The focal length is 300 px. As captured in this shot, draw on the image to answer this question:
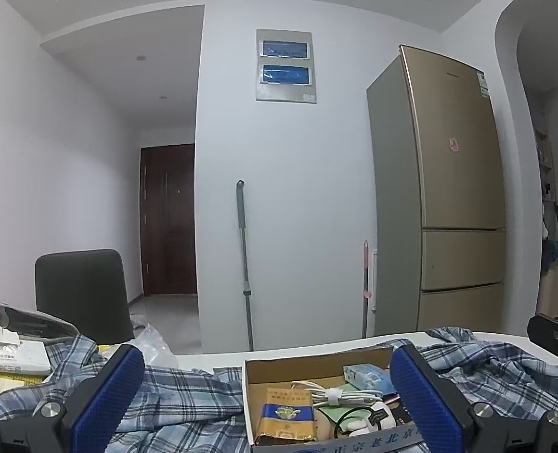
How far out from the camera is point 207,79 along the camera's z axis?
1470 mm

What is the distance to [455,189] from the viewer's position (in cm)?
107.7

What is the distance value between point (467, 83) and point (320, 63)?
0.834 m

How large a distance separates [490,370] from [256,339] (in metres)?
1.277

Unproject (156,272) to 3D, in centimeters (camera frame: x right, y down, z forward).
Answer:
(-175.7, 64.0, 396.5)

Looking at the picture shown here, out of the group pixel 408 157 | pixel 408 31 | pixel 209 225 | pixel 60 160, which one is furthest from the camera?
pixel 60 160

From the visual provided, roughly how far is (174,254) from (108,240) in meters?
1.161

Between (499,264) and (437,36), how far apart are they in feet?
5.680

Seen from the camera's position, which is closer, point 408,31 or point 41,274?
point 41,274

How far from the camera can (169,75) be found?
97.99 inches

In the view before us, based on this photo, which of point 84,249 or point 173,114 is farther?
point 173,114

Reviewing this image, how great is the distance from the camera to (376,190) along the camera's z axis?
1554 millimetres

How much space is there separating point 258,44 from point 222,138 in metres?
0.637

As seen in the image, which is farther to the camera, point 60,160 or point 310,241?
point 60,160

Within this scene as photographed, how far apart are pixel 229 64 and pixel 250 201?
80.9 centimetres

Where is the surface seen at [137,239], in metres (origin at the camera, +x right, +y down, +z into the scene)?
(-1.992, 0.143, 3.846)

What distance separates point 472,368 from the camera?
0.362 meters

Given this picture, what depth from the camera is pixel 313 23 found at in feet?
5.066

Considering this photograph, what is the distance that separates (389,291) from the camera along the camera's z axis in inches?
54.67

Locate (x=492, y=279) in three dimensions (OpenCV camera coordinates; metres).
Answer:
(1.005, 0.215, 1.106)

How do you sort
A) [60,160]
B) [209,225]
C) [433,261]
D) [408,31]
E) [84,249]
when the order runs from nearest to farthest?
[433,261] < [209,225] < [408,31] < [60,160] < [84,249]

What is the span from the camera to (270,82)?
4.947 feet

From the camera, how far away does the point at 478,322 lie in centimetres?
109.4
